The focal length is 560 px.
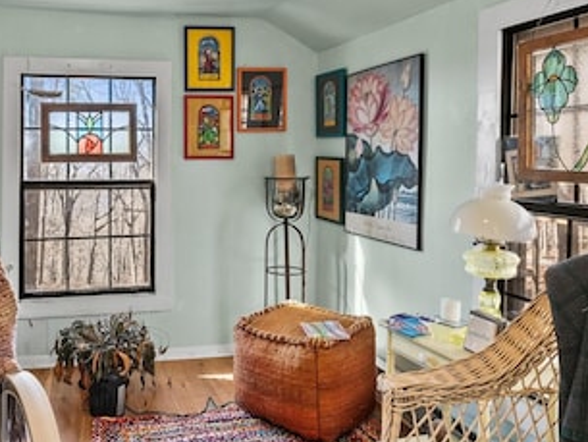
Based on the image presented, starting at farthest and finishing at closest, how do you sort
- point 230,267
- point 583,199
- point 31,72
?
point 230,267 > point 31,72 > point 583,199

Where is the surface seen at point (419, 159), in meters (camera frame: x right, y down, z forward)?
(0.60, -0.32, 3.04)

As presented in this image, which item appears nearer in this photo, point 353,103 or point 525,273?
point 525,273

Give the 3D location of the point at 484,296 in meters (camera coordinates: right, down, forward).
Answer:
(0.68, 0.27, 2.32)

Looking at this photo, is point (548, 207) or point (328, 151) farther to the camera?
point (328, 151)

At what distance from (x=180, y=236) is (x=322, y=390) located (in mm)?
1492

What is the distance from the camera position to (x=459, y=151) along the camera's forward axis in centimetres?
280

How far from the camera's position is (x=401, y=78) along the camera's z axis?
3132 mm

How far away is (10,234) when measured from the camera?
3.20 metres

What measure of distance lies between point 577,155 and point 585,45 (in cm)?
39

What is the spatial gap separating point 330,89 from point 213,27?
2.87ft

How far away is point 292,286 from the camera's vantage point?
4036 millimetres

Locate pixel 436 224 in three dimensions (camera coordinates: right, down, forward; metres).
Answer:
(0.66, 0.01, 2.96)

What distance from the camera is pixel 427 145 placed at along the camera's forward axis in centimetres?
300

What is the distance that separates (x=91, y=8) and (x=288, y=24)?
1281 millimetres

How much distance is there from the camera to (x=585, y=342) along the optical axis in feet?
5.23

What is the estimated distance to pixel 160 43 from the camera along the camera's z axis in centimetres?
352

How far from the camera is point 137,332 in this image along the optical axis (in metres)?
3.03

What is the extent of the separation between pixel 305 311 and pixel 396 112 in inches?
46.2

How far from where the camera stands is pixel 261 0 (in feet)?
11.0

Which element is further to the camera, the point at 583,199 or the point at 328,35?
the point at 328,35

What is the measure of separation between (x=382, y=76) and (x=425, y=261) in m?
1.05

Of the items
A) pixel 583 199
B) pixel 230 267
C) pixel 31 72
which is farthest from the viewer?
pixel 230 267
